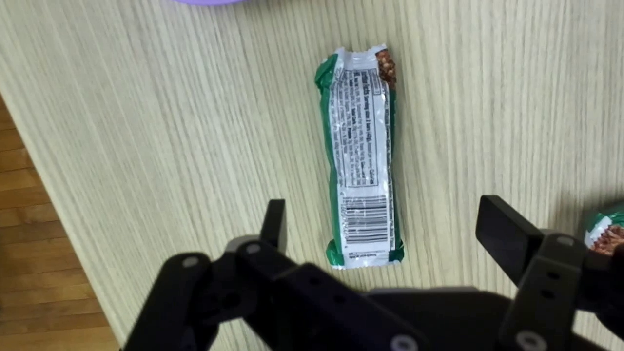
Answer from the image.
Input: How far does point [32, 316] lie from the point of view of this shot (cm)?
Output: 122.2
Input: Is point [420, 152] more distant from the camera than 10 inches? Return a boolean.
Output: false
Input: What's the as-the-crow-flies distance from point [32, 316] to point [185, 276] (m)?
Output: 1.533
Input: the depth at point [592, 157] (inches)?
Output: 8.4
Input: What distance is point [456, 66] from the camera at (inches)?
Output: 8.0
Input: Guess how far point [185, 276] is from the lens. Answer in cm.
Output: 9.9
